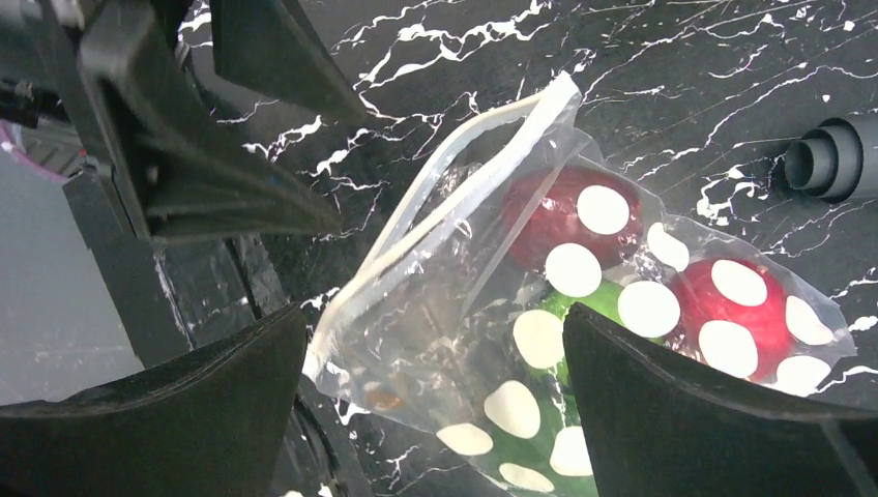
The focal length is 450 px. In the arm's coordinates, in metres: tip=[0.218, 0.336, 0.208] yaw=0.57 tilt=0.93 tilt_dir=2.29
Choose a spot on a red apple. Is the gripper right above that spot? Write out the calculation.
Red apple: at (727, 290)
Where the gripper would land: (461, 297)
Offset right in the image ≈ 0.136 m
Offset up in the image ≈ 0.002 m
Image right, in the arm's axes = (cos(yaw), sin(yaw)) = (cos(0.57), sin(0.57)) = (0.842, 0.540)
Image up, in the arm's axes = (-sin(yaw), cos(yaw)) = (-0.540, 0.842)
Move = offset right × image right + offset up × image up = 0.136 × (0.842, 0.540) + 0.002 × (-0.540, 0.842) = (0.113, 0.075) m
Goal = tip + move = (0.218, 0.336) + (0.113, 0.075) = (0.331, 0.411) m
Distance to move = √(0.113² + 0.075²) = 0.136 m
Lined up (within 0.02 m)? 0.136 ≥ 0.02, so no
